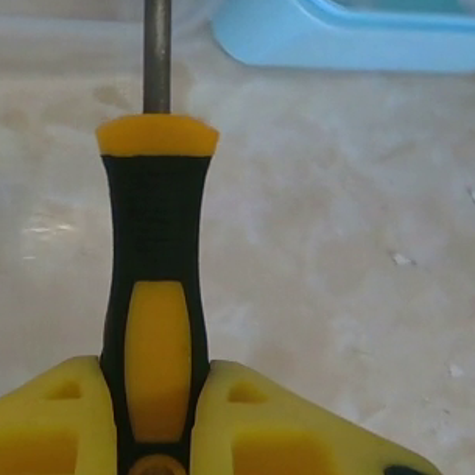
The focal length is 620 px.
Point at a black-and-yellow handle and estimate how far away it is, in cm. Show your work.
Location: (154, 352)
Edges: (105, 327), (204, 327)
Size in the image = 204 - 105 = 99 px
True size ≈ 1.4 cm
Depth = focal length · true size / size in the image = 620 · 1.4 / 99 = 8.8 cm
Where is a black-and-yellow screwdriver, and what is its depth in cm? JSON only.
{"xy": [148, 441], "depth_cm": 8.1}
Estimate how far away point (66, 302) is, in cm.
21.7
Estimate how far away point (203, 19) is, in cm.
22.4
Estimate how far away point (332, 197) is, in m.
0.253
